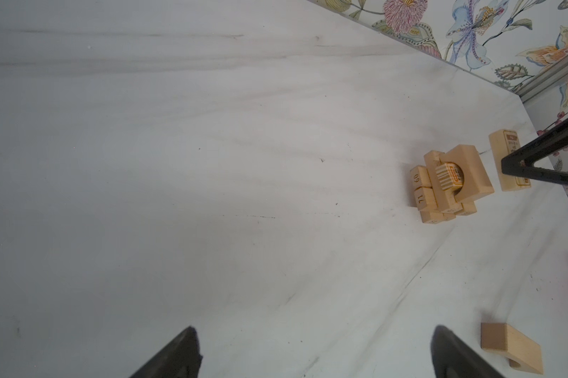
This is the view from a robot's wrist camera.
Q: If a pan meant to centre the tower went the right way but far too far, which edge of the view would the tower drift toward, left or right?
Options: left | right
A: left
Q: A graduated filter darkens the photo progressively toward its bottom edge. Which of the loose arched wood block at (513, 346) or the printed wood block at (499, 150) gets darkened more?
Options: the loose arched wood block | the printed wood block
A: the loose arched wood block
